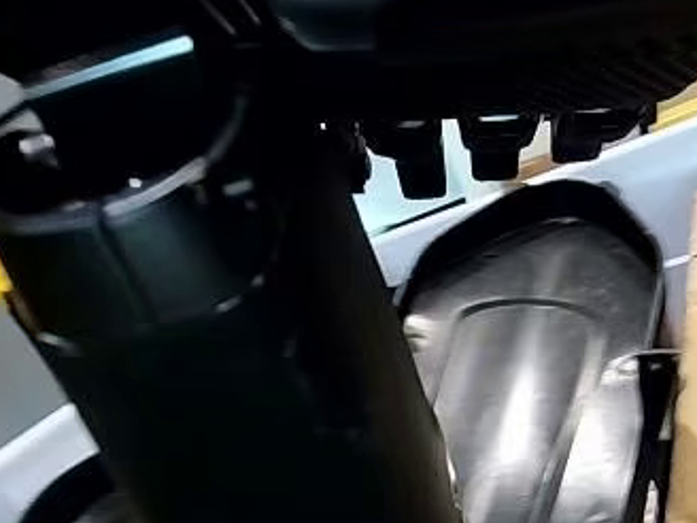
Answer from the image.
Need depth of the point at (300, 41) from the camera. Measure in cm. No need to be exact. 6
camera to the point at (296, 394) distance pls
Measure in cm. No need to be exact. 6
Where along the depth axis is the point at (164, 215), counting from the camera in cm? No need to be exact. 6
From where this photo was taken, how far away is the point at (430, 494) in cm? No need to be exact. 7
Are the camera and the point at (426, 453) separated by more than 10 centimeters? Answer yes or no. no
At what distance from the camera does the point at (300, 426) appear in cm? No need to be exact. 6
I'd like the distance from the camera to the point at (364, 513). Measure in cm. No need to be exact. 7
